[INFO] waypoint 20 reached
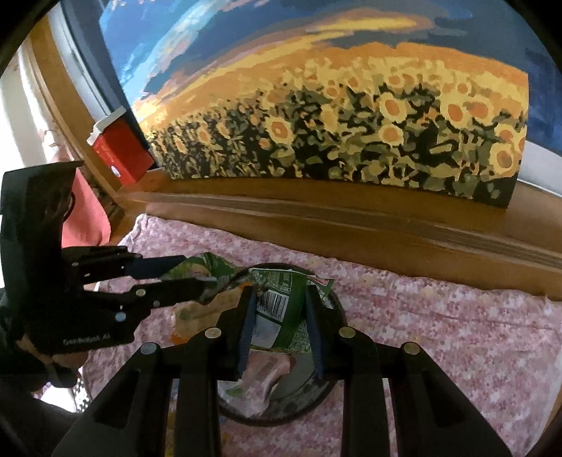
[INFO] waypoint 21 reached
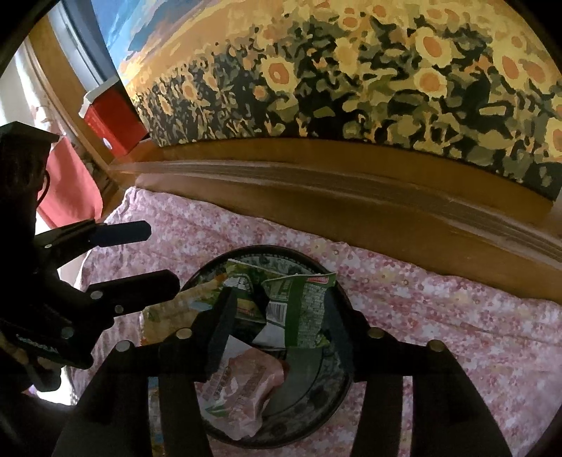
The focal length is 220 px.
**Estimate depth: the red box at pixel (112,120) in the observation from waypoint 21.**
The photo places the red box at pixel (112,120) in the observation from waypoint 21 at a depth of 36.1 centimeters.

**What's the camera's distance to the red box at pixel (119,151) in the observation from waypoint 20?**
Looking through the camera, the red box at pixel (119,151) in the observation from waypoint 20 is about 43.3 centimeters away.

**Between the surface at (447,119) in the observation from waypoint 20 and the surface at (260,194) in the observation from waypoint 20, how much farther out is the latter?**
The surface at (260,194) in the observation from waypoint 20 is more remote from the camera than the surface at (447,119) in the observation from waypoint 20 by 13.1 centimeters.

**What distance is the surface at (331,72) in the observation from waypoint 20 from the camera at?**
The surface at (331,72) in the observation from waypoint 20 sits 12.3 centimeters from the camera.

